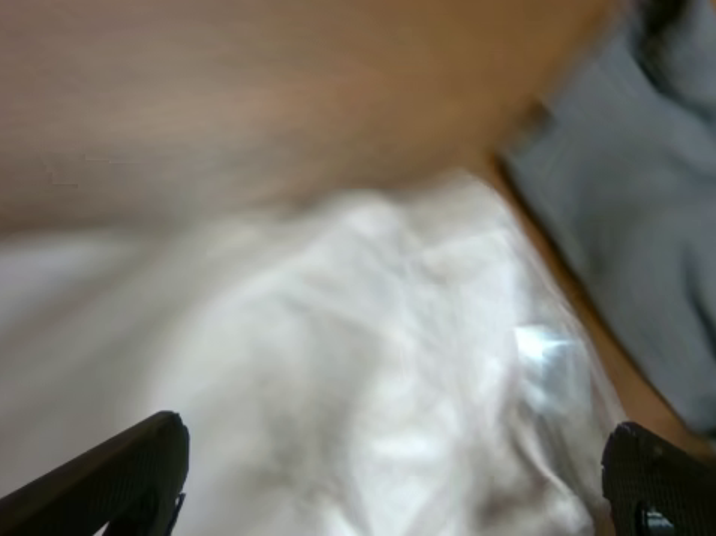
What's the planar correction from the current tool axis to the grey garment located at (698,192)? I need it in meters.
Right by 0.226 m, down by 0.038 m.

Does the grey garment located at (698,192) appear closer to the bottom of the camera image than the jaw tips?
No.

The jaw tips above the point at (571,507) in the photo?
Yes.

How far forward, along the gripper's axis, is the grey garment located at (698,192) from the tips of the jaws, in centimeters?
28.4 cm.

